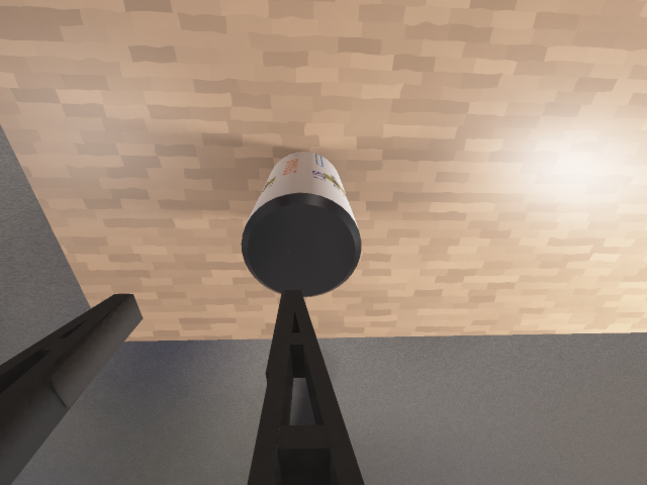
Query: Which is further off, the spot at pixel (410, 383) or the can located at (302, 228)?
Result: spot at pixel (410, 383)
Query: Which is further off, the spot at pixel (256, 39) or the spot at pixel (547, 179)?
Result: spot at pixel (547, 179)
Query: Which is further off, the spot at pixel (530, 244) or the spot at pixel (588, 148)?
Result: spot at pixel (530, 244)
